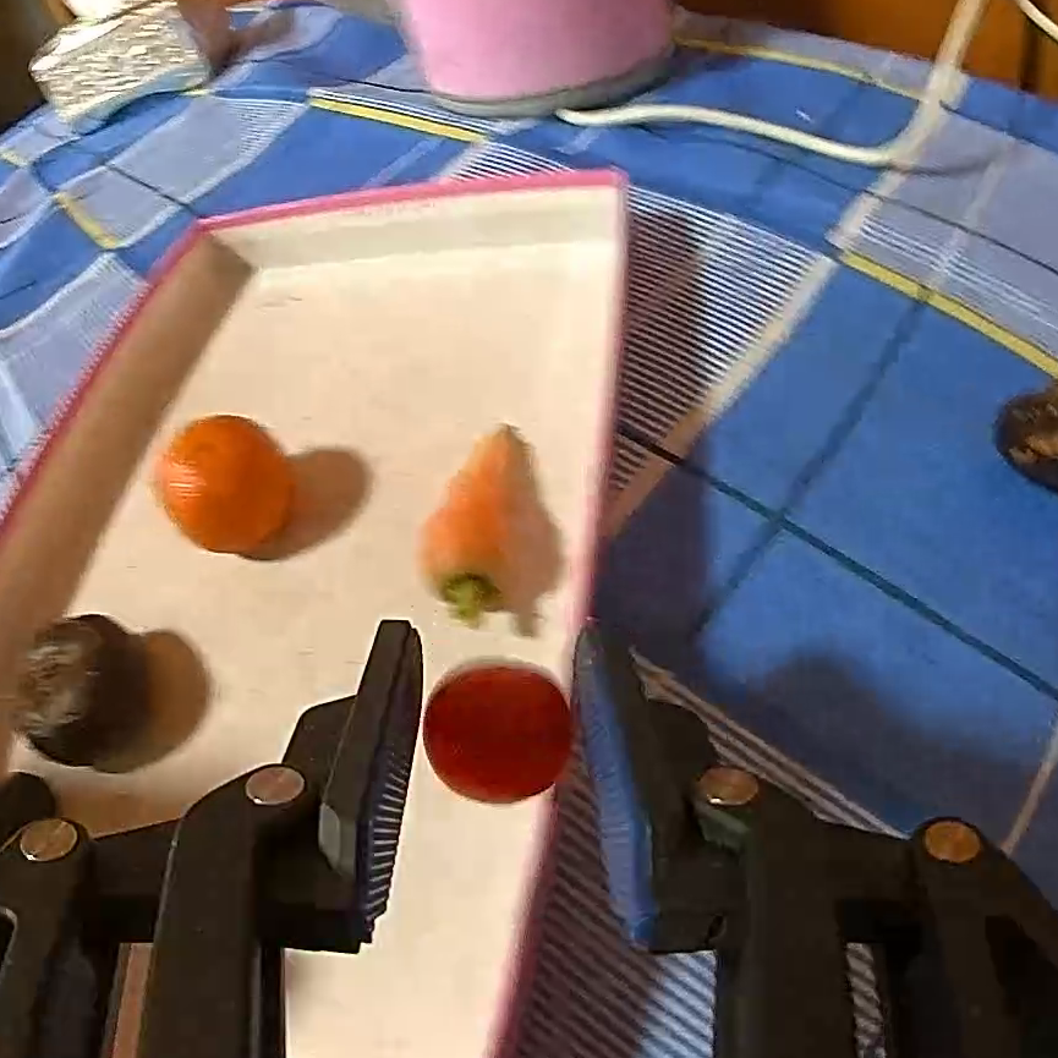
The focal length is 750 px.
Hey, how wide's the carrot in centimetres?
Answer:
2.0 cm
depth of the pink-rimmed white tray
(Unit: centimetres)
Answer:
26.8 cm
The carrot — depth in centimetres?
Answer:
17.6 cm
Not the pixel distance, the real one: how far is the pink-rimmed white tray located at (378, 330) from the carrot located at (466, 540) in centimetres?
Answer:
11.7 cm
